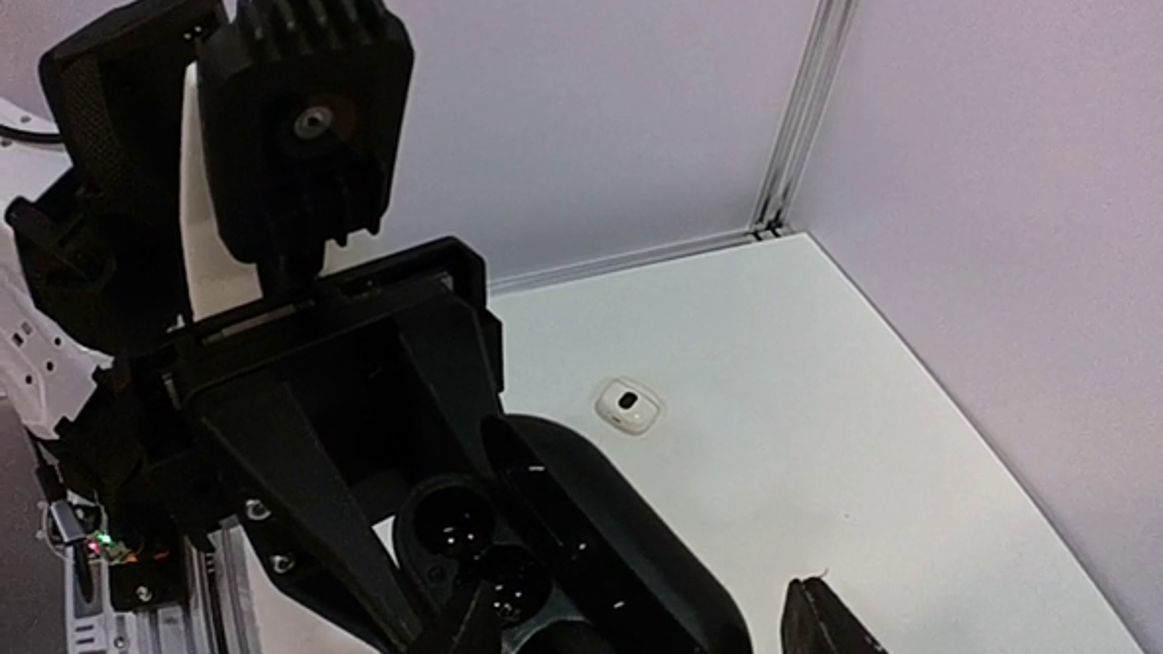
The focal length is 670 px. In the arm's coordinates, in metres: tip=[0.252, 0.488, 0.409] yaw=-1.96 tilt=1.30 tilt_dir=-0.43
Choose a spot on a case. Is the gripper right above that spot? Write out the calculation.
Case: at (630, 576)
Where the gripper would land: (640, 614)
Error right in the image: about -0.003 m
Error up in the image: about 0.004 m
Image right, in the arm's axes = (cos(yaw), sin(yaw)) = (cos(-1.96), sin(-1.96)) = (-0.379, -0.925)
Image up, in the arm's axes = (-sin(yaw), cos(yaw)) = (0.925, -0.379)
Move = error right * image right + error up * image up = -0.003 * (-0.379, -0.925) + 0.004 * (0.925, -0.379) = (0.005, 0.001) m
Target = tip + move = (0.252, 0.488) + (0.005, 0.001) = (0.257, 0.489) m
Distance to move = sqrt(0.005^2 + 0.001^2) = 0.005 m
Lined up (within 0.02 m)? 0.005 < 0.02, so yes
